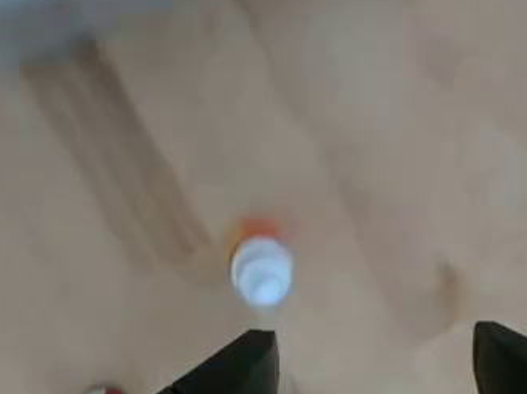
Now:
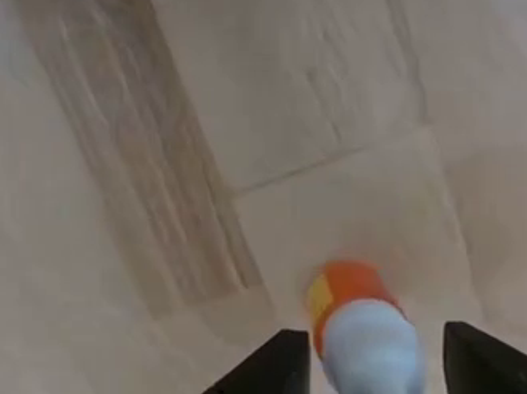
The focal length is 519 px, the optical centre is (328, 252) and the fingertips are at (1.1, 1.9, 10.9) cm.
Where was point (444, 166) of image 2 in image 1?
[316, 152]
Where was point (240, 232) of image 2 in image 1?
[194, 212]
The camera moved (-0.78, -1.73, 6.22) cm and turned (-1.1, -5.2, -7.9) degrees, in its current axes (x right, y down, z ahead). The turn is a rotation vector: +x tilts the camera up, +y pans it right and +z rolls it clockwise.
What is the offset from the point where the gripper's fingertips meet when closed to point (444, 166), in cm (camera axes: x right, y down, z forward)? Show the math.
Match in image 1: (316, 152)
Lens distortion: small
Without the rotation = (316, 152) rotated by (1.1, 5.2, 7.9) degrees = (378, 144)
Parallax in x = 378 − 444 = -66 px
Pixels from centre = 378 − 328 = 50 px
Depth = (focal length × move right − pixels from centre × move ahead) / parallax = (519 × (-0.78) − 50 × 6.22) / (-66) = (-404.82 − 311) / (-66) = -715.82 / (-66) = 10.8 cm
Right of the camera = (x − centre x) × depth / focal length = (444 − 328) × 10.8 / 519 = 2.4 cm
Down from the camera = (y − centre y) × depth / focal length = (166 − 252) × 10.8 / 519 = -1.8 cm
From the fingertips = (right, down, depth) − fingertips = (2.4, -1.8, 10.8) − (1.1, 1.9, 10.9) = (1.3, -3.7, -0.1) cm
Between the fingers? no
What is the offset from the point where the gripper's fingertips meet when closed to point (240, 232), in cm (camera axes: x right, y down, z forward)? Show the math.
Match in image 1: (194, 212)
Lens distortion: small
Without the rotation = (194, 212) rotated by (1.1, 5.2, 7.9) degrees = (250, 188)
Parallax in y = 188 − 232 = -44 px
Pixels from centre = 188 − 252 = -64 px
Depth = (focal length × move down − pixels from centre × move ahead) / parallax = (519 × (-1.73) − (-64) × 6.22) / (-44) = (-897.87 − (-398.08)) / (-44) = -499.79 / (-44) = 11.4 cm
Right of the camera = (x − centre x) × depth / focal length = (240 − 328) × 11.4 / 519 = -1.9 cm
Down from the camera = (y − centre y) × depth / focal length = (232 − 252) × 11.4 / 519 = -0.4 cm
From the fingertips = (right, down, depth) − fingertips = (-1.9, -0.4, 11.4) − (1.1, 1.9, 10.9) = (-3.0, -2.3, 0.5) cm
Between the fingers? no
